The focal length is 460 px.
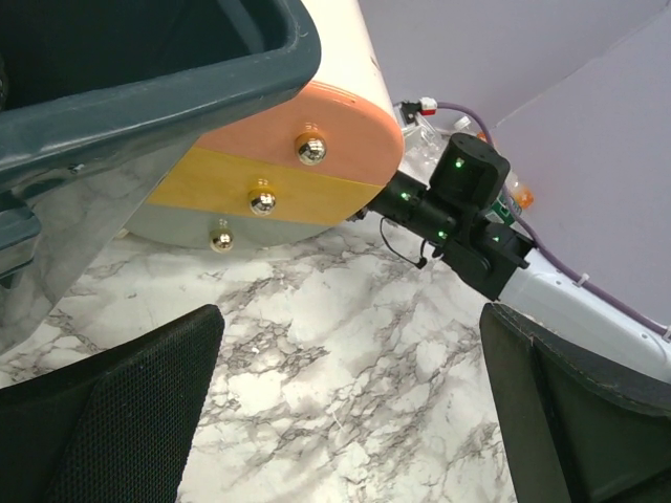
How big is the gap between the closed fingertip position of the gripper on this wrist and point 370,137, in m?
0.221

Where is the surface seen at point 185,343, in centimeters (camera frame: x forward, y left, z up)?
(12.3, 4.0, -2.4)

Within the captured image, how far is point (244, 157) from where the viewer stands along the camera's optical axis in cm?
32.9

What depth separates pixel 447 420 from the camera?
0.589 metres

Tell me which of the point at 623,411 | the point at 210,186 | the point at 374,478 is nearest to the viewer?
the point at 623,411

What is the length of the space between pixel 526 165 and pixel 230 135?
0.796 meters

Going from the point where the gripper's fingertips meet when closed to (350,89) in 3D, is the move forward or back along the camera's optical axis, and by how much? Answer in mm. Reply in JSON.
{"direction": "forward", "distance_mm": 154}

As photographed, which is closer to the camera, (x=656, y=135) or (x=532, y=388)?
(x=532, y=388)

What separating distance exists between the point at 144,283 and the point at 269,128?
0.216 meters

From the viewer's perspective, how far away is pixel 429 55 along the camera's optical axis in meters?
0.664

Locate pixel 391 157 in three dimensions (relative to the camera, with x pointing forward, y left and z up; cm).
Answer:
(37.2, -4.7, 7.7)

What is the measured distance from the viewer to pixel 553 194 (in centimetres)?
89.5

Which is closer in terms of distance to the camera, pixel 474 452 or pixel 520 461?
pixel 520 461

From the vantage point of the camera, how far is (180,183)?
345 millimetres

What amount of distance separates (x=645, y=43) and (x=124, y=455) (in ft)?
3.211

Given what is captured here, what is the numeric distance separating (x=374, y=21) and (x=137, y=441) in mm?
577

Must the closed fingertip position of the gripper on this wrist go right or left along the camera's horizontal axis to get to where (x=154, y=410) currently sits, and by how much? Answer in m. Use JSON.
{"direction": "left", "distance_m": 0.046}

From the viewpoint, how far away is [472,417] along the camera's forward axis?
621 mm

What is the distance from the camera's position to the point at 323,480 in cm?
45.6

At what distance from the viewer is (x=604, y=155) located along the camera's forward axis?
819mm

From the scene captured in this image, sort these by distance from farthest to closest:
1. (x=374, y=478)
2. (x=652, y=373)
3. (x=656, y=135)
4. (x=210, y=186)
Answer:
(x=656, y=135)
(x=374, y=478)
(x=652, y=373)
(x=210, y=186)

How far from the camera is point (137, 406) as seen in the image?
9.9 cm

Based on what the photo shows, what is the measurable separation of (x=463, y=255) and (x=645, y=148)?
0.541 m

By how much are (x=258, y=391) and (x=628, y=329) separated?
370 mm

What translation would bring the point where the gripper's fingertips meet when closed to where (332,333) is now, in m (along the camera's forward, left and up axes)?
(0.388, 0.007, -0.077)

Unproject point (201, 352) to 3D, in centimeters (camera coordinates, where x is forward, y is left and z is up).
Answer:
(13.5, 3.9, -2.9)

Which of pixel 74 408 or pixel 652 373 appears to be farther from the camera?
pixel 652 373
